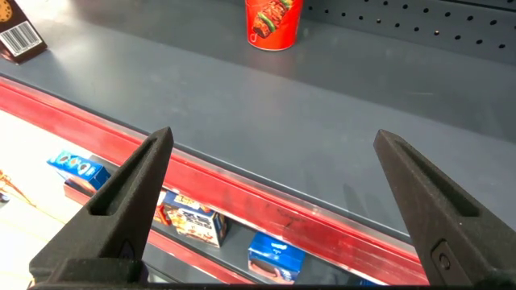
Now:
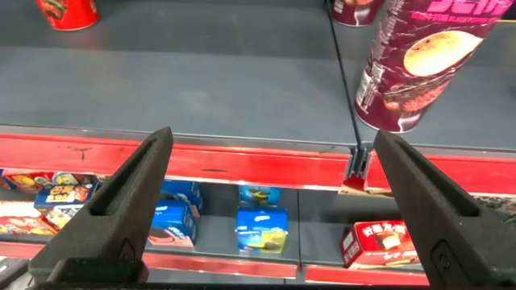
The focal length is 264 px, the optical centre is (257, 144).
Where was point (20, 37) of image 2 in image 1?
[213, 49]
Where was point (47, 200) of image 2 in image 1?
[175, 200]
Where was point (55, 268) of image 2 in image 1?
on the gripper
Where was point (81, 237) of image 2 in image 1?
on the gripper
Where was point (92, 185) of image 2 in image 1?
hidden
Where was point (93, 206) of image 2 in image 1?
on the gripper
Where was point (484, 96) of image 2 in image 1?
out of view
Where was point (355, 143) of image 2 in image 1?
out of view
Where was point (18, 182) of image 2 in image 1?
hidden
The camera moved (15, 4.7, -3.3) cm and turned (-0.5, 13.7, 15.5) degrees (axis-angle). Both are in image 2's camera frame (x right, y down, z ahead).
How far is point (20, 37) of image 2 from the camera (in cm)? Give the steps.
Match in image 1: (213, 49)
Lens distortion: small
Corrected for the turn = (213, 49) rotated by (0.5, -13.7, -15.5) degrees = (117, 64)
Parallax in x = 117 - 20 = 97 px
Pixels from centre = 117 - 257 = -140 px
Depth = (focal length · move right - pixels from centre · move ahead) / parallax = (264 · 15 - (-140) · (-3.3)) / 97 = (3960 - 462) / 97 = 3498 / 97 = 36.1 cm
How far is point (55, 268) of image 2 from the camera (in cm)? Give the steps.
Match in image 1: it moves with the camera, so can't triangulate
Estimated depth ≈ 5.9 cm
